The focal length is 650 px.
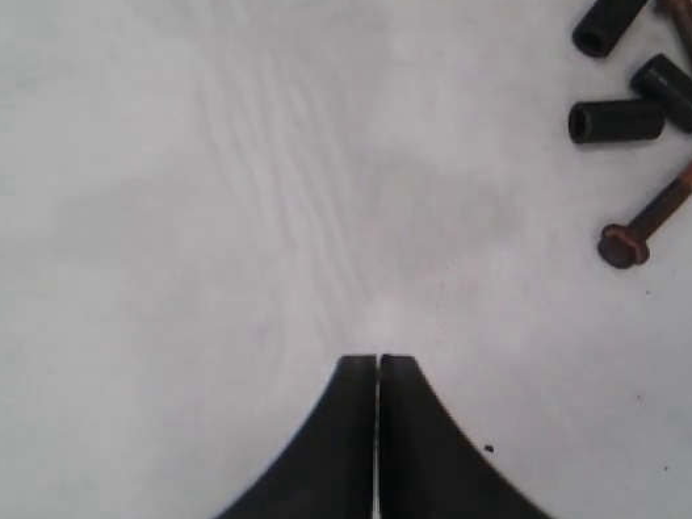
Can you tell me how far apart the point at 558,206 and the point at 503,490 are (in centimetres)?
21.2

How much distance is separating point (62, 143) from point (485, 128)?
0.543 ft

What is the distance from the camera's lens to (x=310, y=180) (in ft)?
0.84

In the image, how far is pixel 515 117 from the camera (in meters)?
0.27

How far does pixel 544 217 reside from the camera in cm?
26.8

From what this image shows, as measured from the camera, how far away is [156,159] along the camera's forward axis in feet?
0.82

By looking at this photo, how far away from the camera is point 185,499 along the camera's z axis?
23.8 centimetres

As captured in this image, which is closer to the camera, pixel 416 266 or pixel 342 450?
pixel 342 450

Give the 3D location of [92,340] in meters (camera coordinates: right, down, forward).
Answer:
(-0.090, 0.029, 0.239)

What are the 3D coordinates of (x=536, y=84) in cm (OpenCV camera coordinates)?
(8.2, -7.5, 27.4)

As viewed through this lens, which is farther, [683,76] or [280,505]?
[683,76]

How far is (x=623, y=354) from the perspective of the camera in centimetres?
26.6

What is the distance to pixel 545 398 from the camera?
260 millimetres

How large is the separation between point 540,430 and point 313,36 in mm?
183

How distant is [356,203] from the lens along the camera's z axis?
0.846 ft

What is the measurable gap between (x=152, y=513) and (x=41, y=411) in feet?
0.17

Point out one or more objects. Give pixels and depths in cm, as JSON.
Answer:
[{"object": "sleeves", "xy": [616, 121], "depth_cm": 25.2}]
